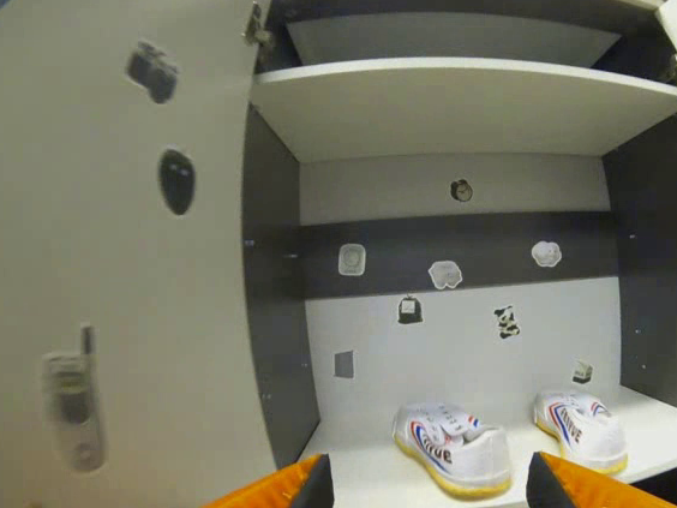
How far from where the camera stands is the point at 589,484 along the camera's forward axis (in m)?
0.086

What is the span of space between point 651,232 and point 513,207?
0.659 feet

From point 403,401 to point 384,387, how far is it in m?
0.037

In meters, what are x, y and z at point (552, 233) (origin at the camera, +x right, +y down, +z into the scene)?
(0.301, -0.039, 0.483)

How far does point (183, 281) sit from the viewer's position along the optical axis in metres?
0.200

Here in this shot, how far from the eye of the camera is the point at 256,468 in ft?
0.754

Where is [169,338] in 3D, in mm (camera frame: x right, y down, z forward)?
(-88, 45, 178)

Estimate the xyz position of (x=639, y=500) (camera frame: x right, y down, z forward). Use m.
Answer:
(0.089, 0.088, 0.067)

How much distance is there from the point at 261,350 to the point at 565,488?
276 millimetres

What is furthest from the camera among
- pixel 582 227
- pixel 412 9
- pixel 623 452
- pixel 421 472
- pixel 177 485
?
pixel 582 227

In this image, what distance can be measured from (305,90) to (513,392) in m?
0.514

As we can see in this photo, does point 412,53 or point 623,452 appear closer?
point 623,452

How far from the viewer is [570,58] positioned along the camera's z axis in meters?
0.444

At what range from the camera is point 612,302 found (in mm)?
457

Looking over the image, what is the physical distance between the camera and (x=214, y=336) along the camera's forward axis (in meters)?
0.225

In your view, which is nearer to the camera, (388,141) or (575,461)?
(575,461)

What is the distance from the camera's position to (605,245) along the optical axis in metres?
0.467

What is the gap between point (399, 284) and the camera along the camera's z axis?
0.508m

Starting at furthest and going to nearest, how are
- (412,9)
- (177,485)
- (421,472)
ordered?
(412,9) → (421,472) → (177,485)

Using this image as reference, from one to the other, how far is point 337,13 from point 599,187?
47.5 cm

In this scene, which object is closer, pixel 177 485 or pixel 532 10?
pixel 177 485

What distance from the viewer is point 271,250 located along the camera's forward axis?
15.71 inches

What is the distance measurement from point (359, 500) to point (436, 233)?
38.4 cm
